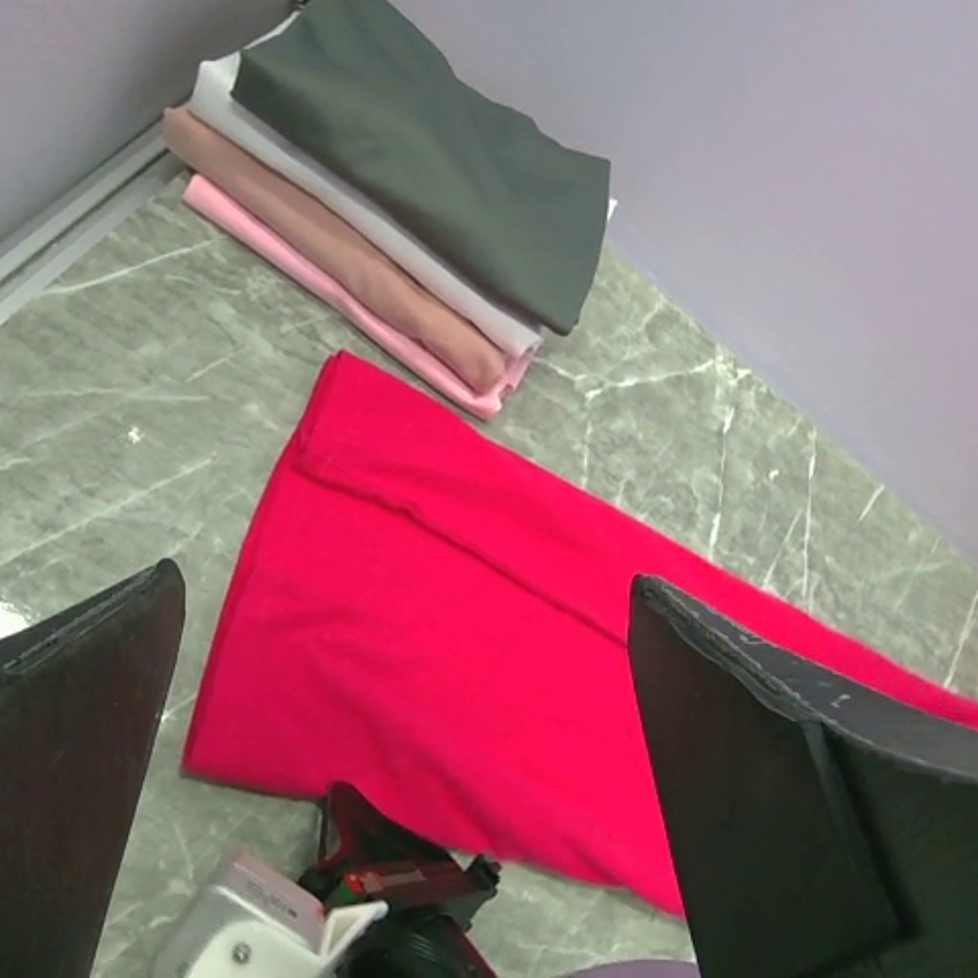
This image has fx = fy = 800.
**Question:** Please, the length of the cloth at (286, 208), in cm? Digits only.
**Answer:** 26.6

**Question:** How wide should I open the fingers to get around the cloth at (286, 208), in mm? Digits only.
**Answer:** 32

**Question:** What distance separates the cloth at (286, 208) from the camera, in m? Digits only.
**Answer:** 0.493

